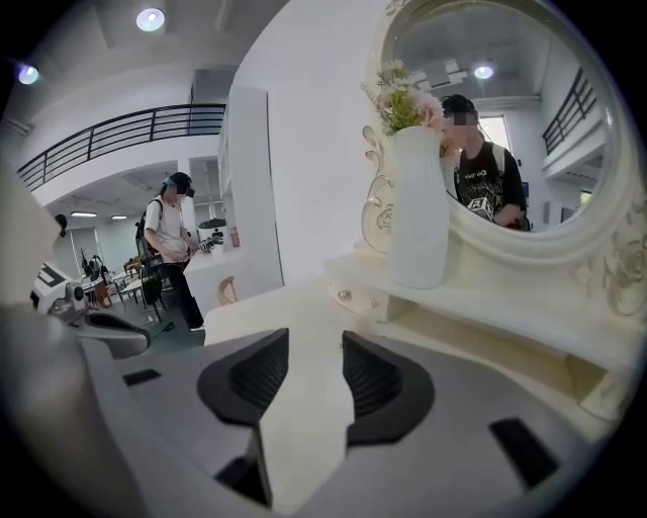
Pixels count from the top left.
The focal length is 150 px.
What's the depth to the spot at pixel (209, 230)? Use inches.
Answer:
75.1 inches
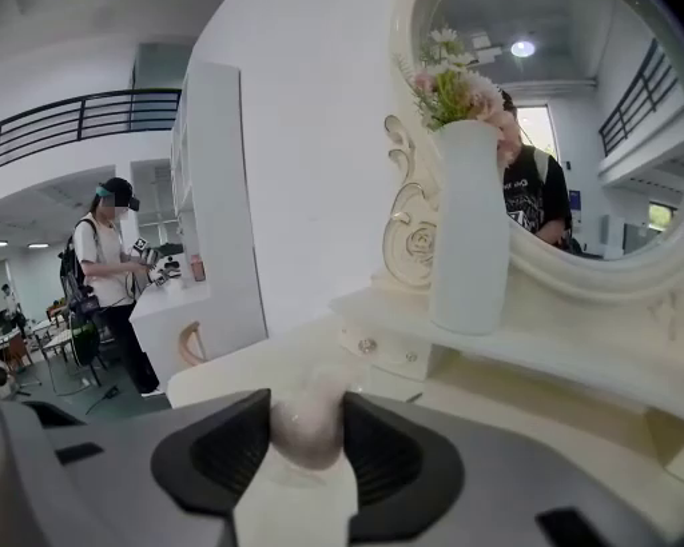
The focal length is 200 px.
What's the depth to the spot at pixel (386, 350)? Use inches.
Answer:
11.2 inches
